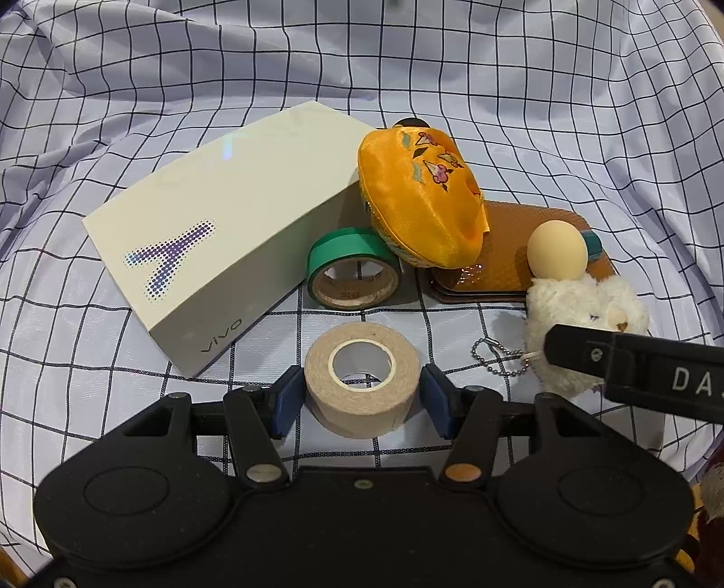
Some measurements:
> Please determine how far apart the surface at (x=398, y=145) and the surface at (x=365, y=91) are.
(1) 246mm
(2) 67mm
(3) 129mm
1
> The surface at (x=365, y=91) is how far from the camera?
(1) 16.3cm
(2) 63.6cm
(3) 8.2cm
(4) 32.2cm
4
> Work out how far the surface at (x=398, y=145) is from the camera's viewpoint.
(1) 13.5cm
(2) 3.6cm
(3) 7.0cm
1
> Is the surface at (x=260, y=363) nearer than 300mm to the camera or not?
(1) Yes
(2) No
1
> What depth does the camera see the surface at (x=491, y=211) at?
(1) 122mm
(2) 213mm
2
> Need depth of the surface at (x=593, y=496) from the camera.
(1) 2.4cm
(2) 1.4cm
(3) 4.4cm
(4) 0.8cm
3
